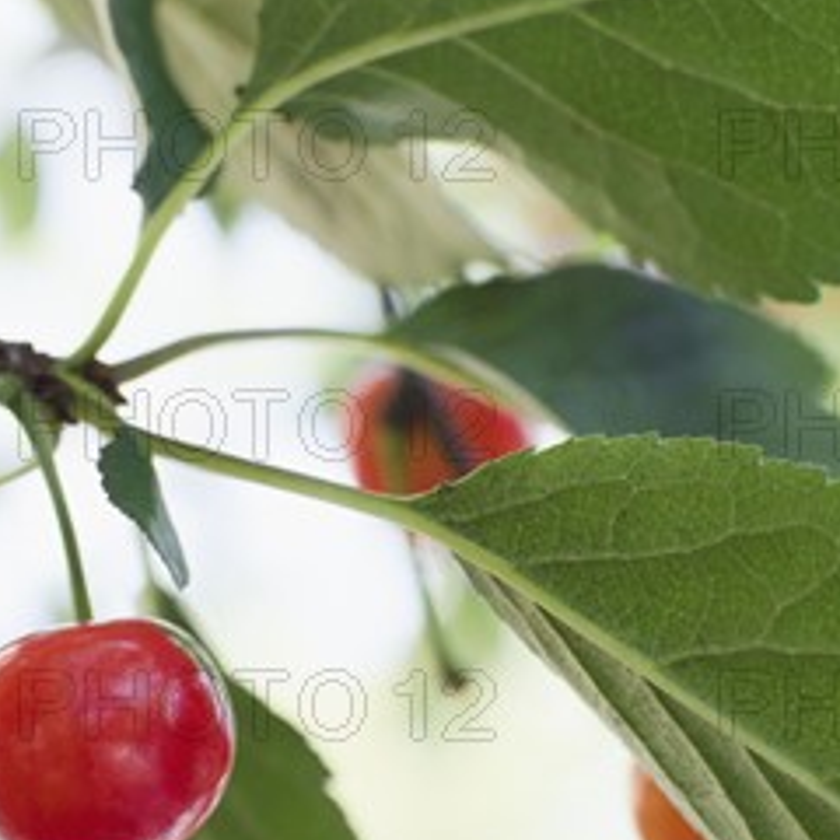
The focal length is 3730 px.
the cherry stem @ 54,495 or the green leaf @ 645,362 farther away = green leaf
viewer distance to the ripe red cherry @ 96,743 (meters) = 0.250
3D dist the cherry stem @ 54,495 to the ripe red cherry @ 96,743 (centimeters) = 1.9
